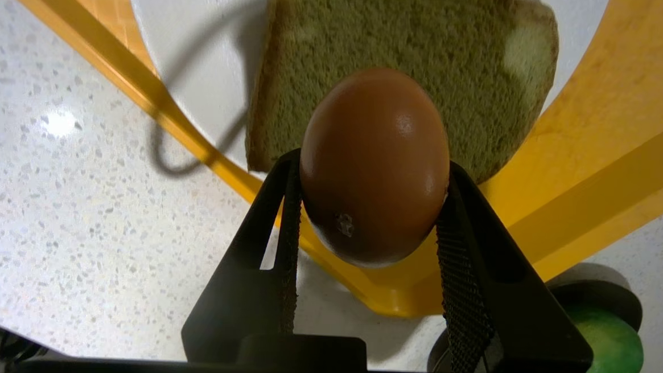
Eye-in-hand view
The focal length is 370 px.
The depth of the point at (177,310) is 25.3cm.
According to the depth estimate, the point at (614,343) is 26.7cm from the camera.
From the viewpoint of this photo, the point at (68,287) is 22.8cm away.
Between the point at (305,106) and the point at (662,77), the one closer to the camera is the point at (305,106).
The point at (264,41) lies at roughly 14.5cm from the camera.
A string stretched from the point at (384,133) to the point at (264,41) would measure 7.7cm.
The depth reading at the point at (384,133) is 9.6cm.
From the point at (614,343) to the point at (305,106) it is 28.6cm.
